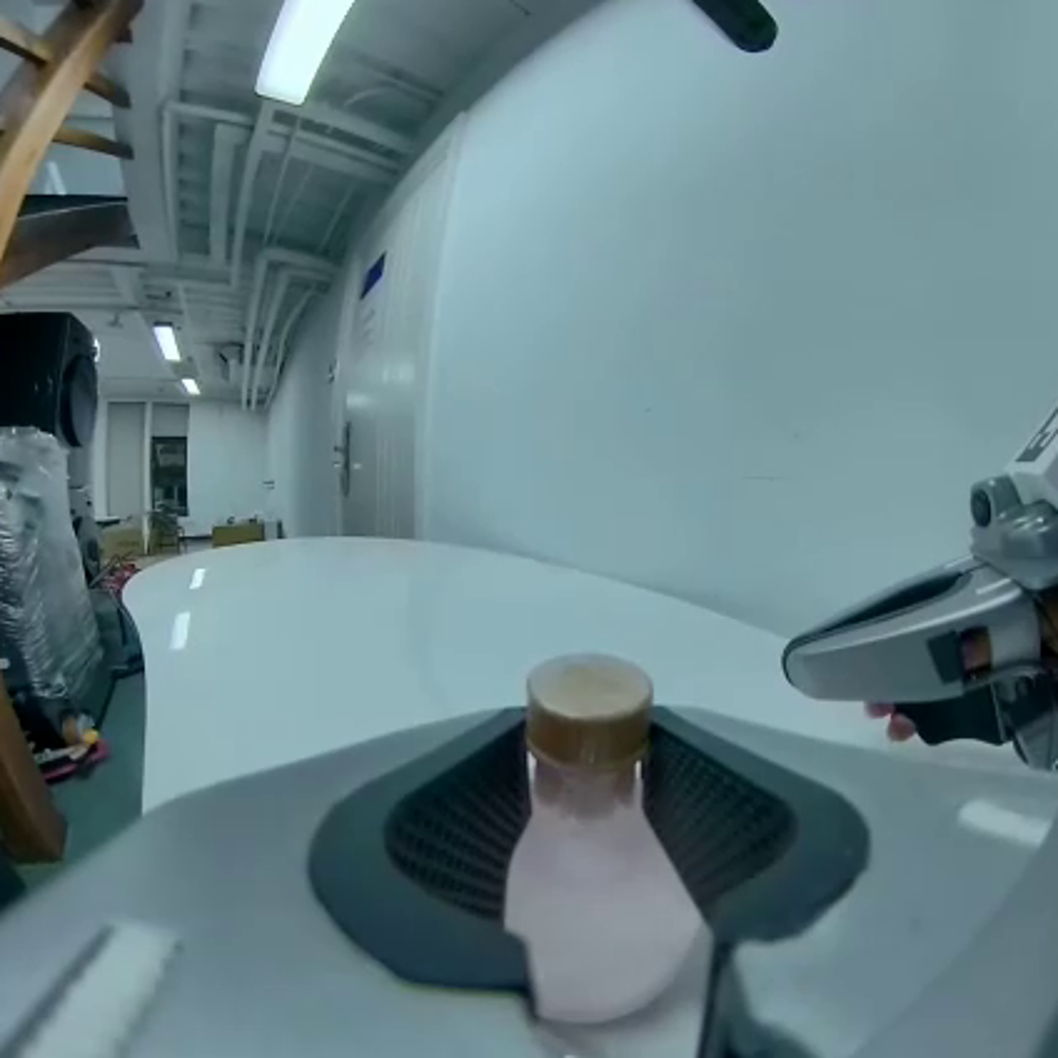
### Set the gripper width for the tan cap at [587, 717]: how wide is it? Reply in plain English.
Probably around 0.9 inches.

### Give me the range from the camera to the tan cap at [587, 717]. Reply in plain English.
Approximately 2.6 inches.

